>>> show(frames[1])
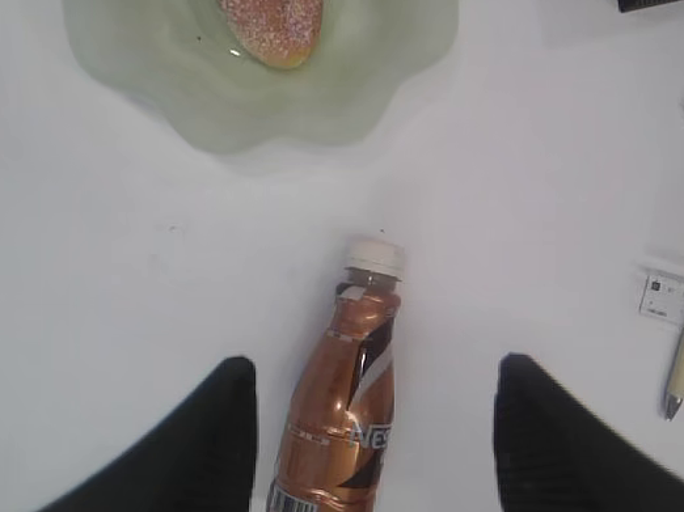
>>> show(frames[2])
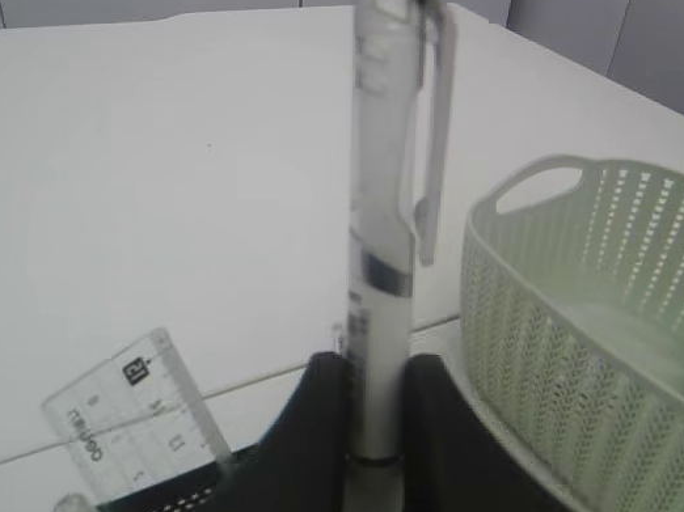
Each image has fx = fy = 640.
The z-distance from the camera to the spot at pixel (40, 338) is 34 centimetres.
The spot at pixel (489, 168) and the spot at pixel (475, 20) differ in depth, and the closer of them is the spot at pixel (489, 168).
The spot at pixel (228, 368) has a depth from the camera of 33 centimetres.
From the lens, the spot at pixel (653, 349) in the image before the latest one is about 40 centimetres away.
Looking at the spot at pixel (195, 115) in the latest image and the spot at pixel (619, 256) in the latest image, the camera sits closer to the spot at pixel (619, 256) in the latest image.
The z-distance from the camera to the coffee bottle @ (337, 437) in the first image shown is 34 centimetres.
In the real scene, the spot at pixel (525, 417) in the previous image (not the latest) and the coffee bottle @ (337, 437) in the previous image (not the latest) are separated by 25 centimetres, point to point.
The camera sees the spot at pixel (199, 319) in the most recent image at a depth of 36 centimetres.
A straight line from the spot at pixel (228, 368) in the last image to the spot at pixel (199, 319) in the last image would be 4 centimetres long.
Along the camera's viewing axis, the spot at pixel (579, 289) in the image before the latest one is 40 centimetres out.
